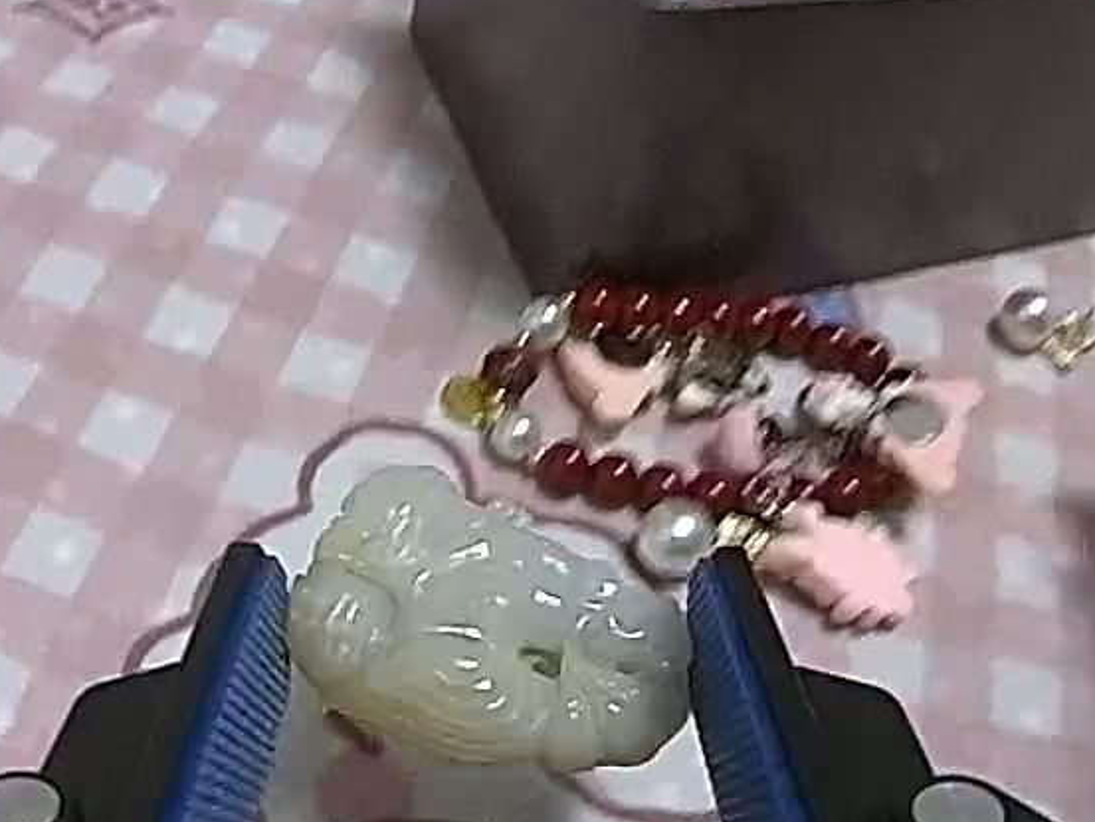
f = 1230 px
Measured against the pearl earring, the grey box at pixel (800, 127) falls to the left in the image.
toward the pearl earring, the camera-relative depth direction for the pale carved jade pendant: farther
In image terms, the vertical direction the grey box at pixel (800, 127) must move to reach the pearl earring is down.
